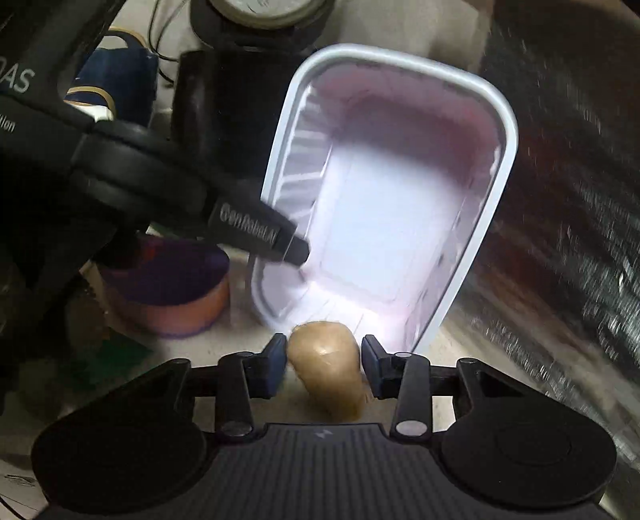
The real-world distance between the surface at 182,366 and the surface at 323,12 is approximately 62.0 centimetres.
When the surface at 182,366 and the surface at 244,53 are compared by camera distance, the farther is the surface at 244,53.
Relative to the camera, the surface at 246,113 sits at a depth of 24.4 centimetres.
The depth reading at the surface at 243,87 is 22.8 centimetres.
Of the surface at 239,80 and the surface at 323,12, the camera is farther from the surface at 323,12.
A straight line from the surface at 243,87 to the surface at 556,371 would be 32.8 centimetres long.
